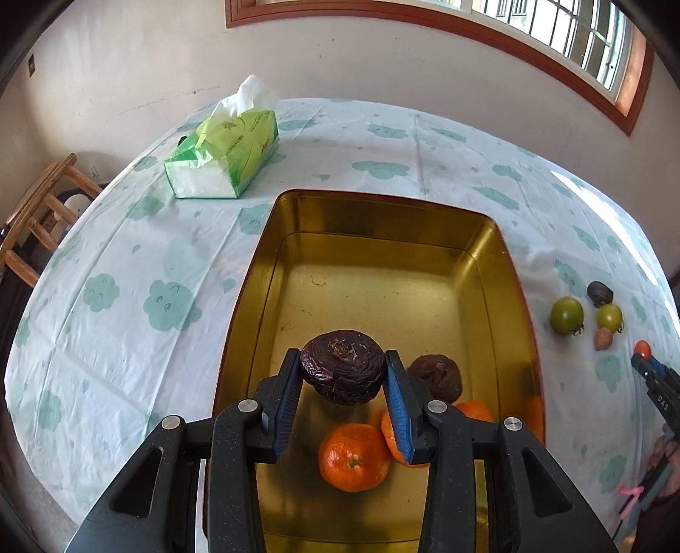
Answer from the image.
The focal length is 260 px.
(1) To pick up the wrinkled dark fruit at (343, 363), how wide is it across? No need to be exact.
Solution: The estimated width of the wrinkled dark fruit at (343, 363) is 36 millimeters.
